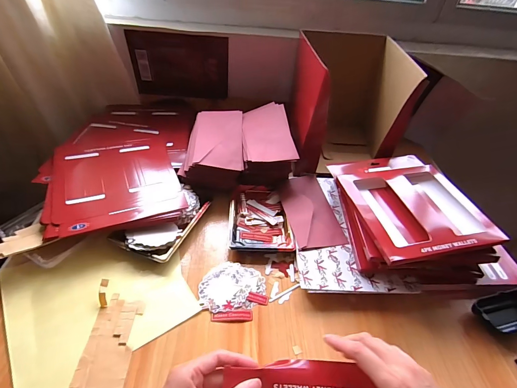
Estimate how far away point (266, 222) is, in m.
0.548
